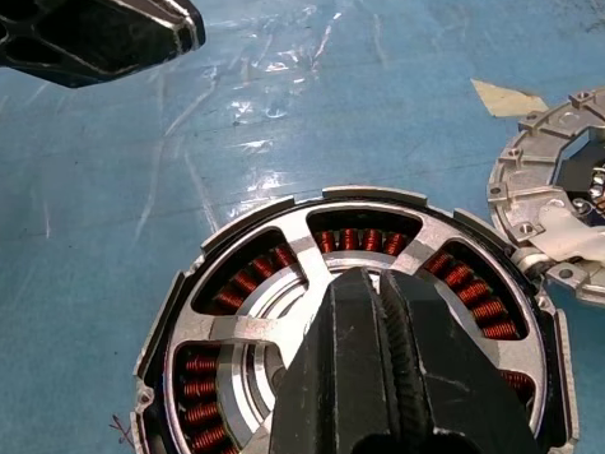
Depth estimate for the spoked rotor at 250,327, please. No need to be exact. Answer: Approximately 115 millimeters
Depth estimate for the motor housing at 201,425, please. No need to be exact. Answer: Approximately 108 millimeters
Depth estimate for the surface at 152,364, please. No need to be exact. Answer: Approximately 113 millimeters
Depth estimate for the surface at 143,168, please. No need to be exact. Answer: Approximately 204 millimeters
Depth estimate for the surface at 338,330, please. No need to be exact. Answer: Approximately 72 millimeters
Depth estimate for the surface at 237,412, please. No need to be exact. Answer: Approximately 111 millimeters
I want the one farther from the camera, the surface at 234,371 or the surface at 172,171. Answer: The surface at 172,171
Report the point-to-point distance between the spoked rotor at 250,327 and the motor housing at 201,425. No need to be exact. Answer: Approximately 23 millimeters
